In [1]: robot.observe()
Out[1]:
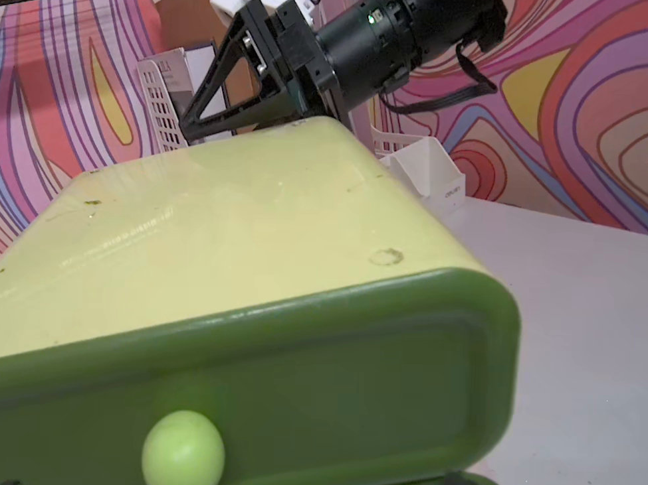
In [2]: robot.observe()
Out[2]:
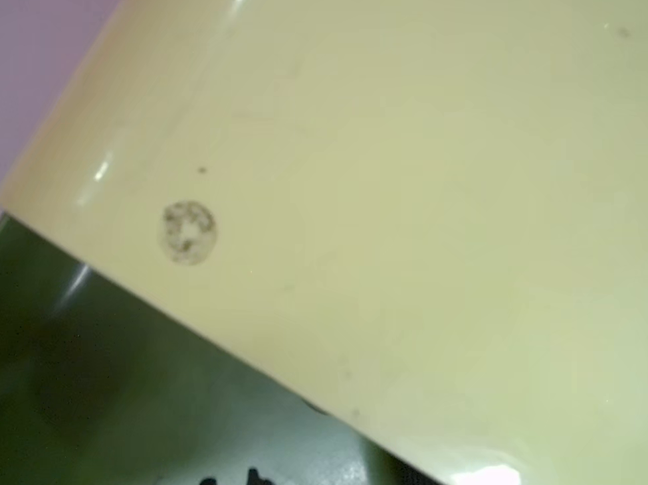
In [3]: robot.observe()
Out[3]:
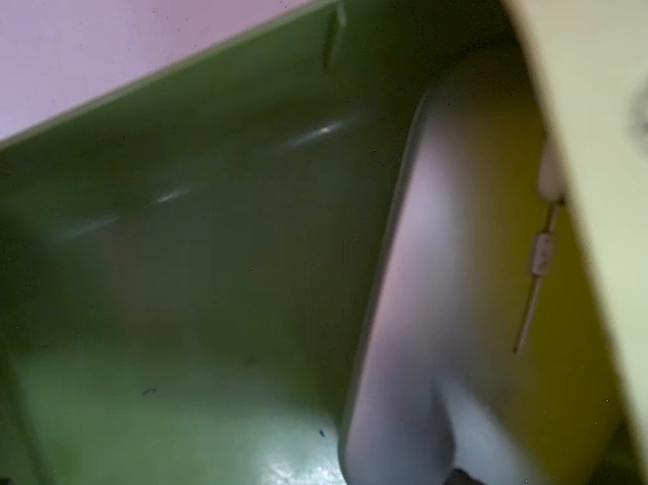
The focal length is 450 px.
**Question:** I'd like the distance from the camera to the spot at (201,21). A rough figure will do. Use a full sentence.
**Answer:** Along the camera's viewing axis, the spot at (201,21) is 26cm out.

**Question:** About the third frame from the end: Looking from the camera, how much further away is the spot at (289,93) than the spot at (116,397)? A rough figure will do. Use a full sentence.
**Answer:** The difference in camera distance, the spot at (289,93) minus the spot at (116,397), is 16cm.

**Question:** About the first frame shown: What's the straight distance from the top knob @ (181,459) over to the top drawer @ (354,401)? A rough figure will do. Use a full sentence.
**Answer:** The direct distance between the top knob @ (181,459) and the top drawer @ (354,401) works out to 5cm.

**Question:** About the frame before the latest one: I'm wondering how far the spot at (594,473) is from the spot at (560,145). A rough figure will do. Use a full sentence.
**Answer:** A straight line from the spot at (560,145) to the spot at (594,473) would be 6cm long.

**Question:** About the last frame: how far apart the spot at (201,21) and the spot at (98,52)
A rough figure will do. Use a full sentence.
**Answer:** From the spot at (201,21) to the spot at (98,52) it is 6cm.

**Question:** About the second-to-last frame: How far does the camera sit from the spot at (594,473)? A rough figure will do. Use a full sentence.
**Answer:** The distance between the camera and the spot at (594,473) comes out to 9cm.

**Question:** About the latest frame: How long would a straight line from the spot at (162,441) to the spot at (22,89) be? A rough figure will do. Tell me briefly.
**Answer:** Straight-line distance, the spot at (162,441) to the spot at (22,89): 21cm.

